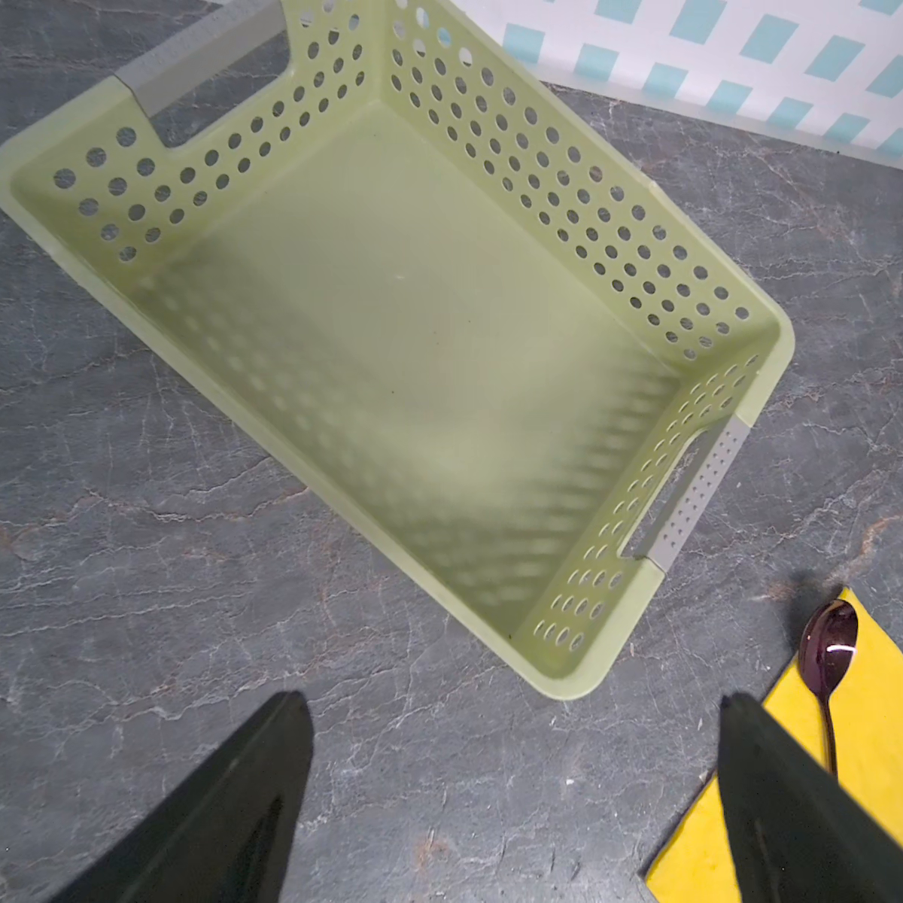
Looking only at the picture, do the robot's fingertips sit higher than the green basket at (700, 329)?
no
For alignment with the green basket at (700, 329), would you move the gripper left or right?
right
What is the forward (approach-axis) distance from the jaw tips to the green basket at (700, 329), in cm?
22.5 centimetres
